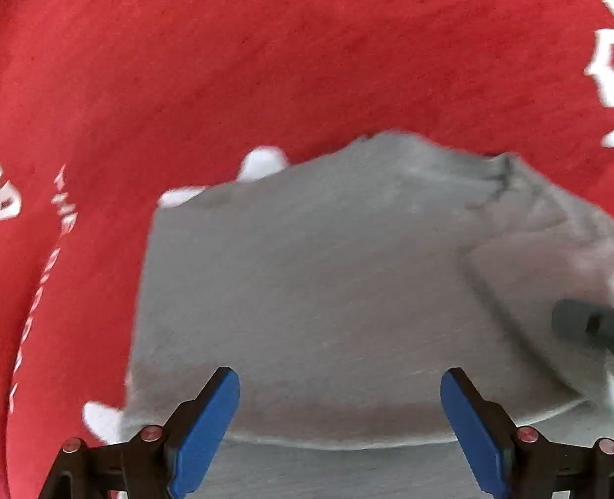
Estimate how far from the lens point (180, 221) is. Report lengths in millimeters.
233

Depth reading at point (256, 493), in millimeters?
124

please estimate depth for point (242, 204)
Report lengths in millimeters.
228

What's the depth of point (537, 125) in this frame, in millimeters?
220

